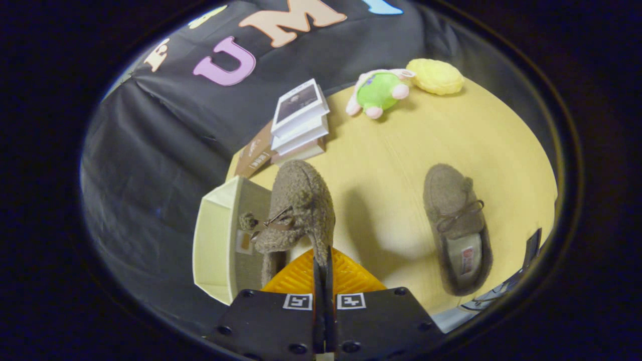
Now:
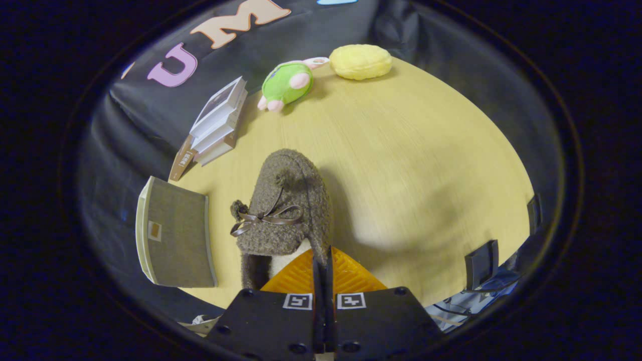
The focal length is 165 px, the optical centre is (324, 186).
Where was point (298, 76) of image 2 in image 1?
[400, 87]
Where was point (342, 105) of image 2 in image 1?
[436, 119]
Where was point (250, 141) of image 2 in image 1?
[347, 145]
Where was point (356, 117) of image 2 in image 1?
[452, 131]
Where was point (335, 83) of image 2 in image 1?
[417, 96]
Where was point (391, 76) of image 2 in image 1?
[463, 94]
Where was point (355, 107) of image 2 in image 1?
[447, 121]
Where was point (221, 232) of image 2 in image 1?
hidden
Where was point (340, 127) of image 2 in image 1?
[442, 140]
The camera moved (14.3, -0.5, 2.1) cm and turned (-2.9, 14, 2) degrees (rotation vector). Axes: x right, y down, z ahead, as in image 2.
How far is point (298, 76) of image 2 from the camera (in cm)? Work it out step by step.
Same point in image 1: (400, 87)
Lens distortion: too large to triangulate
Depth ≈ 27.8 cm
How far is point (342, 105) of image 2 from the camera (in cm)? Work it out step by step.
Same point in image 1: (436, 119)
Lens distortion: too large to triangulate
Depth ≈ 31.9 cm
